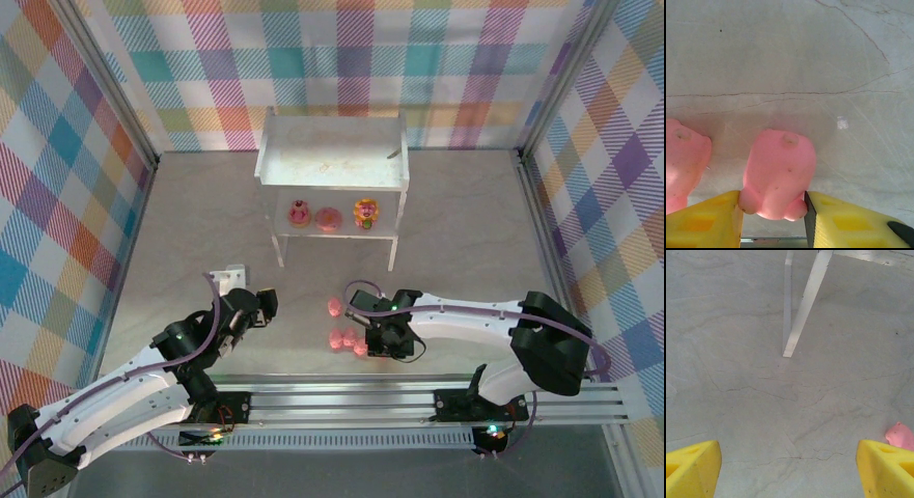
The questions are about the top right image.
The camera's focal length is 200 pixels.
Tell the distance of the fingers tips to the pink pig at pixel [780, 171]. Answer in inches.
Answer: 0.8 inches
